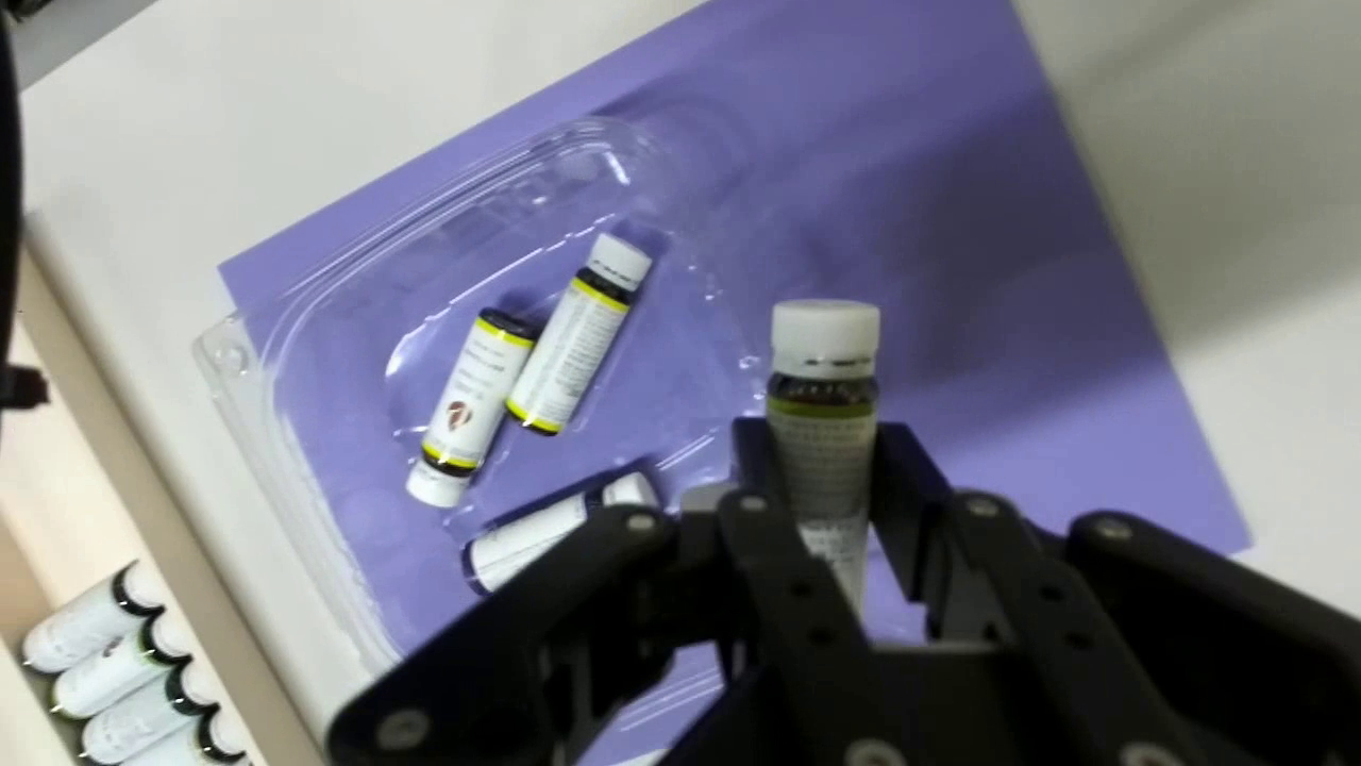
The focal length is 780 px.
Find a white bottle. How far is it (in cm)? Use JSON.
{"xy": [124, 599], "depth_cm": 32.9}
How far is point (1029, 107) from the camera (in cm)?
27.8
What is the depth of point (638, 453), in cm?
30.8
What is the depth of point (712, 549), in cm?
12.1
